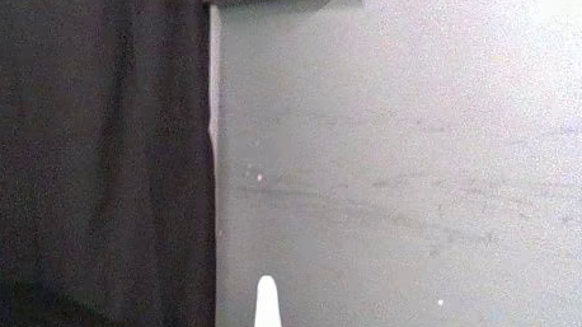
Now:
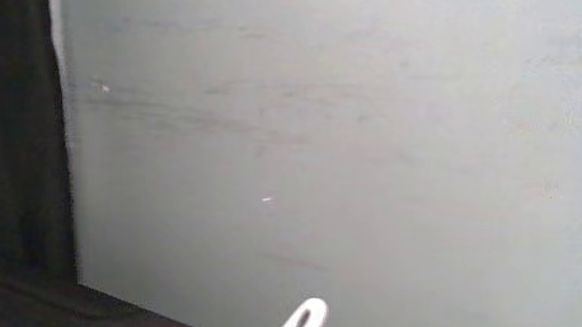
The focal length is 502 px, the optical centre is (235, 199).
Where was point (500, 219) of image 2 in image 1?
out of view
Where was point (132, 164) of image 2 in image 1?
[284, 255]
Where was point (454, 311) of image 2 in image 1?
out of view
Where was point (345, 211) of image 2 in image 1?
[542, 323]
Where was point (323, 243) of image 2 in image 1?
out of view
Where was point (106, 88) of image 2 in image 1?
[260, 177]
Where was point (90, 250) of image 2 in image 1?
out of view
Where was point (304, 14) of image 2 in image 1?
[494, 108]
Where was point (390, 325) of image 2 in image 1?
out of view
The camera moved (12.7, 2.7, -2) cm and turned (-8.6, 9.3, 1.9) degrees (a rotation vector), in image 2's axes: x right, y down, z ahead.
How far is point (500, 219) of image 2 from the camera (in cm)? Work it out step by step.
Same point in image 1: out of view, so can't triangulate
Depth ≈ 61.4 cm
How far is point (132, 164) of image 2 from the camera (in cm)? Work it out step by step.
Same point in image 1: (284, 255)
Lens distortion: small
With the camera's turn undone = (284, 255) rotated by (8.6, -9.3, -1.9) degrees = (203, 179)
Parallax in x = 203 − 132 = 71 px
Pixels from centre = 203 − 235 = -32 px
Depth = (focal length × move right − pixels from centre × move ahead) / parallax = (502 × 12.7 − (-32) × (-2)) / 71 = (6375.4 − 64) / 71 = 6311.4 / 71 = 88.9 cm
